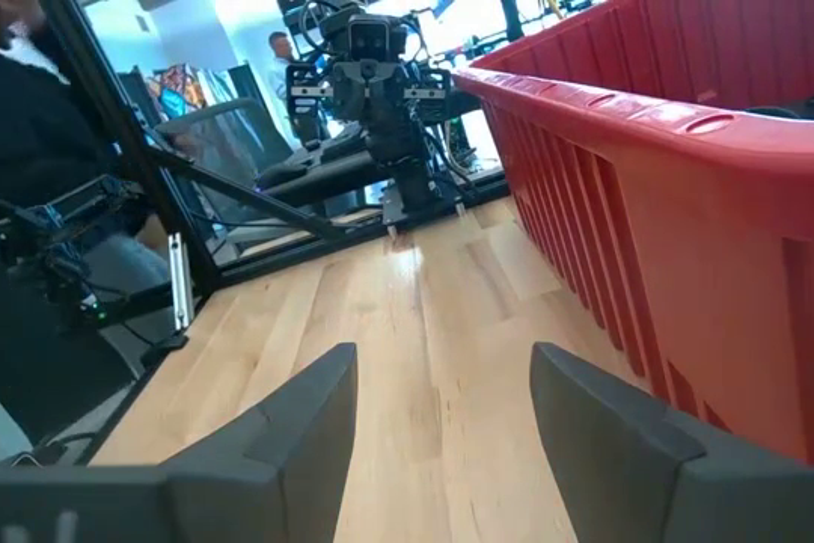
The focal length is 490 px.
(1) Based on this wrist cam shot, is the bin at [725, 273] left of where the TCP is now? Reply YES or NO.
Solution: NO.
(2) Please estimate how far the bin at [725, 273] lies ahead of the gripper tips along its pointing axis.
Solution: I'd say 3.7 cm.
